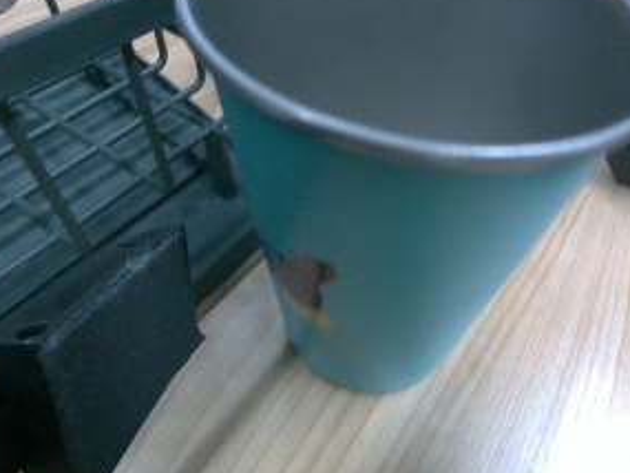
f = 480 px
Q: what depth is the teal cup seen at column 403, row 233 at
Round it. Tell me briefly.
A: The teal cup seen at column 403, row 233 lies at roughly 3 inches from the camera.
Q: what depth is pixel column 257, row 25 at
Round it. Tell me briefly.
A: Pixel column 257, row 25 lies at roughly 4 inches from the camera.
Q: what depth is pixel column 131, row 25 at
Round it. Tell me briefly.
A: Pixel column 131, row 25 lies at roughly 4 inches from the camera.
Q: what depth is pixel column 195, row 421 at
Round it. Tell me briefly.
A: Pixel column 195, row 421 lies at roughly 6 inches from the camera.
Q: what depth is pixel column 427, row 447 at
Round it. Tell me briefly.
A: Pixel column 427, row 447 lies at roughly 6 inches from the camera.
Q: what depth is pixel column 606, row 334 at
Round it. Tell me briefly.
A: Pixel column 606, row 334 lies at roughly 6 inches from the camera.
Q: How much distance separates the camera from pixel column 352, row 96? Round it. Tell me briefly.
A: The camera sees pixel column 352, row 96 at a depth of 5 inches.
